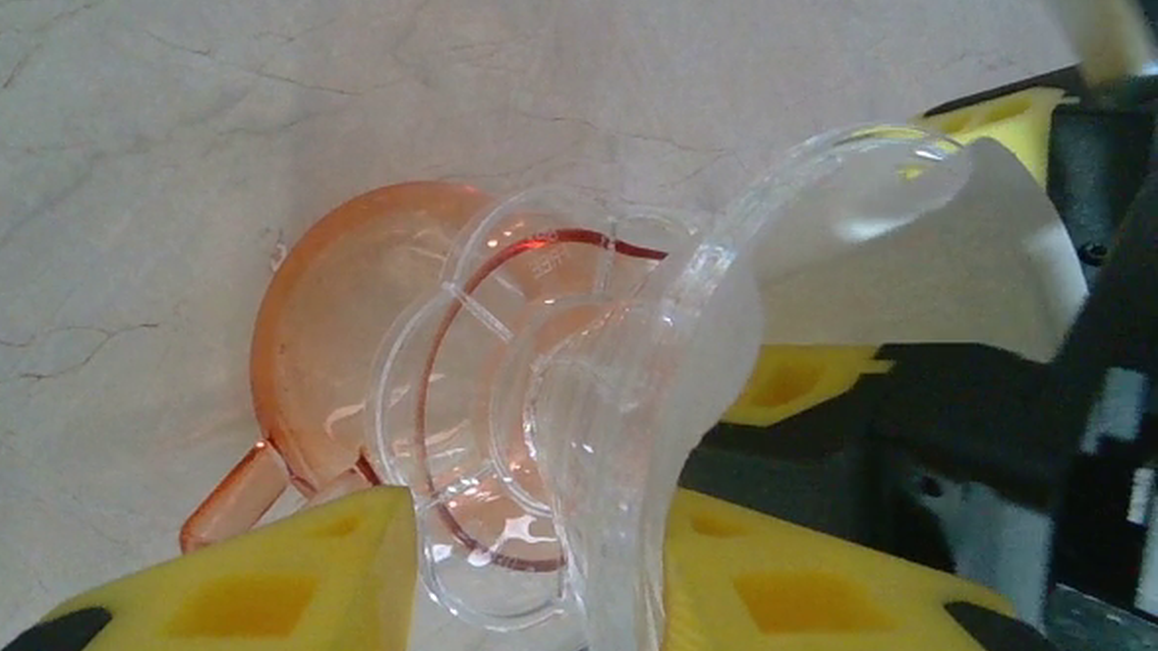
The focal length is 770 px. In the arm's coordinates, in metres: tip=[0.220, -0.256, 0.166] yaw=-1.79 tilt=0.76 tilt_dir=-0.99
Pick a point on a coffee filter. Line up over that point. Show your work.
Coffee filter: pixel (923, 272)
Where the gripper would land: (231, 388)
Offset right in the picture ≈ 0.061 m
Offset up in the picture ≈ 0.030 m
Picture right, in the arm's axes = (cos(yaw), sin(yaw)) = (cos(-1.79), sin(-1.79)) = (-0.217, -0.976)
Picture up, in the arm's axes = (-sin(yaw), cos(yaw)) = (0.976, -0.217)
Move = offset right · picture right + offset up · picture up = 0.061 · (-0.217, -0.976) + 0.030 · (0.976, -0.217) = (0.016, -0.066) m
Goal = tip + move = (0.220, -0.256) + (0.016, -0.066) = (0.236, -0.322) m
Distance to move = √(0.016² + (-0.066)²) = 0.068 m
Lined up before moving (within 0.02 m)? 0.068 ≥ 0.02, so no
